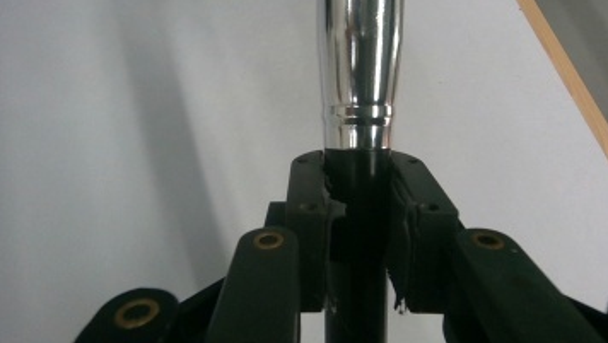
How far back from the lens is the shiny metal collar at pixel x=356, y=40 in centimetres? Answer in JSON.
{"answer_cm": 8.6}
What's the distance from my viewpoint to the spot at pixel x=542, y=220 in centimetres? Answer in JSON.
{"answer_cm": 24.9}
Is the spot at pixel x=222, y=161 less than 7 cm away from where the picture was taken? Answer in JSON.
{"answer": false}
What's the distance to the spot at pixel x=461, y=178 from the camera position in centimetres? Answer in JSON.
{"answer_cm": 23.3}
